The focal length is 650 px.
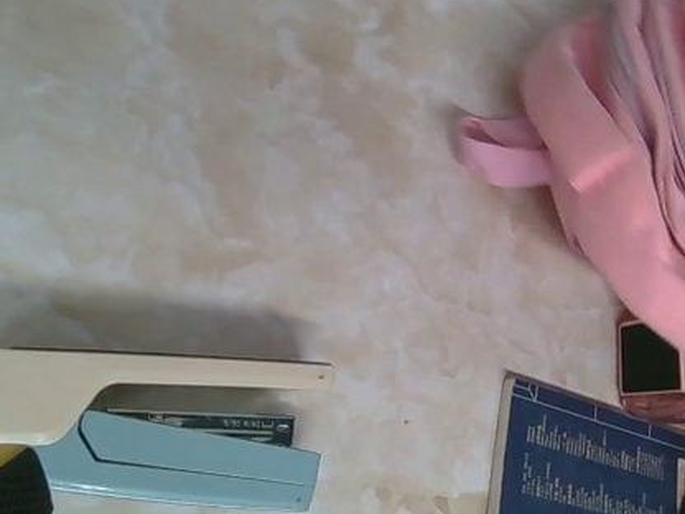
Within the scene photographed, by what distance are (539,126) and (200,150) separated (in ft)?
0.646

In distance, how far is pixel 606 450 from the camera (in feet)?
1.304

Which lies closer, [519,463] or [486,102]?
[519,463]

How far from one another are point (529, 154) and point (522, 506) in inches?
8.16

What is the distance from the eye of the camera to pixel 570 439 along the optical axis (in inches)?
15.23

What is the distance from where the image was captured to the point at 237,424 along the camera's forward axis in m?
0.283

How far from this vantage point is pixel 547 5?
0.483m

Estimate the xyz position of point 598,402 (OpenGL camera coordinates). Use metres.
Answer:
(0.165, -0.094, -0.414)

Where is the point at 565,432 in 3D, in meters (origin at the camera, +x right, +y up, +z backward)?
(0.134, -0.105, -0.386)

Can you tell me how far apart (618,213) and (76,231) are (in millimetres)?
278

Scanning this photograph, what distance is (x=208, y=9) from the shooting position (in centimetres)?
35.3

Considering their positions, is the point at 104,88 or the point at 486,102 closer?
the point at 104,88

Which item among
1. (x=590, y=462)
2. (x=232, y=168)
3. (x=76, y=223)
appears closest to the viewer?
(x=76, y=223)

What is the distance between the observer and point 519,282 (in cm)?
40.8

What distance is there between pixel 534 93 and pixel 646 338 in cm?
17.1

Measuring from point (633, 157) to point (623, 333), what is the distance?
137 millimetres

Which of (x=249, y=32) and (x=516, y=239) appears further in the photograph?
(x=516, y=239)

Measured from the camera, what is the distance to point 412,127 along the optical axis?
39.8 cm

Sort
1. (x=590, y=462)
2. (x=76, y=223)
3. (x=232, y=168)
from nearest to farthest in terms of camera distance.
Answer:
(x=76, y=223)
(x=232, y=168)
(x=590, y=462)

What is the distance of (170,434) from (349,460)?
0.105 meters

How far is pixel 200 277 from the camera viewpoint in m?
0.318

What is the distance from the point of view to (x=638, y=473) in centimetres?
40.5

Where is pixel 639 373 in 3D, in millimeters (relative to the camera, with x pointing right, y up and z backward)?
(190, -74, -409)
